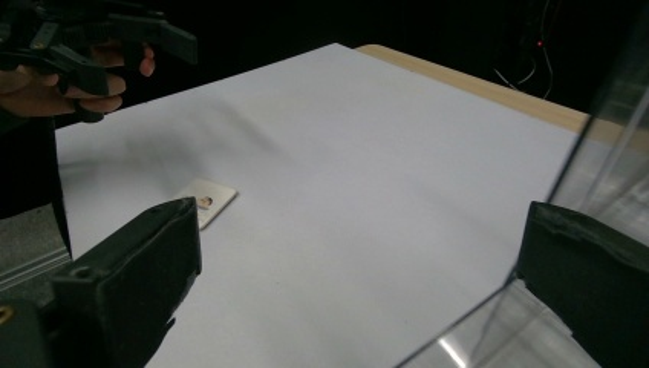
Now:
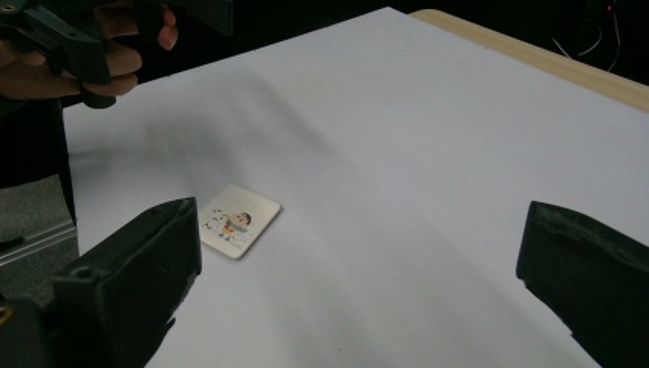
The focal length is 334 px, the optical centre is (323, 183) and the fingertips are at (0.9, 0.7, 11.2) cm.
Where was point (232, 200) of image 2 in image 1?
[197, 189]
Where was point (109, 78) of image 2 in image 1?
[107, 93]
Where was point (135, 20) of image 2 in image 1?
[121, 55]
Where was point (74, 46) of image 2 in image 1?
[85, 69]
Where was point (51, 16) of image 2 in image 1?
[68, 50]
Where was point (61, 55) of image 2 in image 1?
[74, 76]
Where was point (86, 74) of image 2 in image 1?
[92, 88]
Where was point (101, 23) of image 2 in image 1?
[95, 57]
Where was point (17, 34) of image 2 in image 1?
[43, 62]
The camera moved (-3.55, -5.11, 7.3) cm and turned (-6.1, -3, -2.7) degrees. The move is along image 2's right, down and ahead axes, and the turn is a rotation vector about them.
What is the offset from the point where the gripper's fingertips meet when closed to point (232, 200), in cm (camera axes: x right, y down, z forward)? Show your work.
Match in image 1: (197, 189)
Lens distortion: small
Corrected for the turn = (197, 189) rotated by (6.1, 3, 2.7) degrees = (217, 148)
Disparity in y = 148 - 200 = -52 px
Pixels from centre = 148 - 183 = -35 px
Depth = (focal length * move down - pixels from centre * move ahead) / disparity = (334 * (-5.11) - (-35) * 7.3) / (-52) = (-1706.74 - (-255.5)) / (-52) = -1451.24 / (-52) = 27.9 cm
Right of the camera = (x - centre x) * depth / focal length = (232 - 323) * 27.9 / 334 = -7.6 cm
Down from the camera = (y - centre y) * depth / focal length = (200 - 183) * 27.9 / 334 = 1.4 cm
Offset = (right, down, depth) - fingertips = (-7.6, 1.4, 27.9) - (0.9, 0.7, 11.2) = (-8.5, 0.7, 16.7) cm
Would the fingertips close on that exact spot? no
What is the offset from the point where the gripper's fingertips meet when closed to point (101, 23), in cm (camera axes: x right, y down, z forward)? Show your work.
Match in image 1: (95, 57)
Lens distortion: small, but there's too little parallax to triangulate reliably
Estimated depth ≈ 24.3 cm
Right of the camera ≈ -16.4 cm
Down from the camera ≈ -11.8 cm
Offset = (right, down, depth) - fingertips = (-16.4, -11.8, 24.3) - (0.9, 0.7, 11.2) = (-17.3, -12.5, 13.1) cm
Would the fingertips close on that exact spot? no
